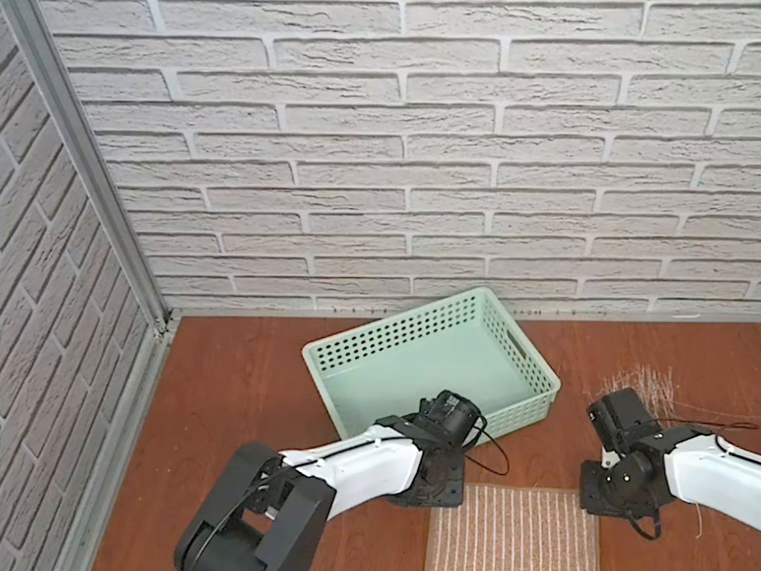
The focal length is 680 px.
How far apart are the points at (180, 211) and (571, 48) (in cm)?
65.2
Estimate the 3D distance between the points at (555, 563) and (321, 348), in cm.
49.4
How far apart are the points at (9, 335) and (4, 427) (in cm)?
11.5
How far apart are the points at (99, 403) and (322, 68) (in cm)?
62.2
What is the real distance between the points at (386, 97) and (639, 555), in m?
0.733
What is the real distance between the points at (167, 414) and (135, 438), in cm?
6.0
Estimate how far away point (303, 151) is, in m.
1.017
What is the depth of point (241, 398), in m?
1.120
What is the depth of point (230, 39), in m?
0.888
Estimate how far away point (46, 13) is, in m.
0.865
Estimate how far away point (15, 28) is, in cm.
84.5
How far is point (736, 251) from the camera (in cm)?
116.3
